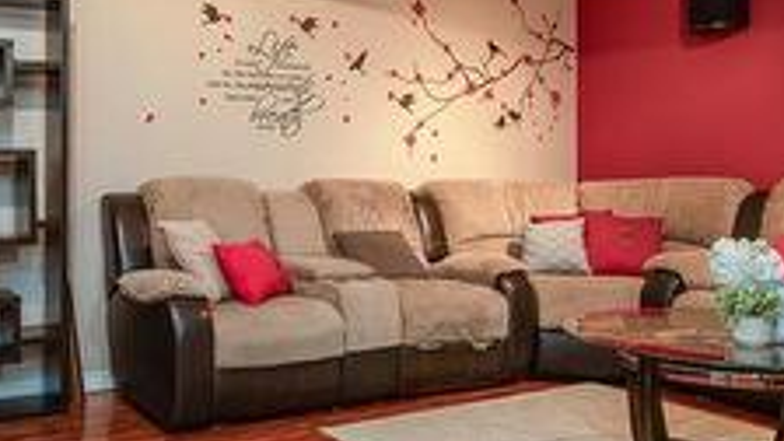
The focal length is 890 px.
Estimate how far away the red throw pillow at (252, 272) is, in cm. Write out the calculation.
Endpoints: (219, 271), (291, 271)
Real size ≈ 32.0 cm
Apparent size = 291 - 219 = 72 px
Depth = focal length * real size / apparent size = 890 * 32.0 / 72 = 395.6 cm
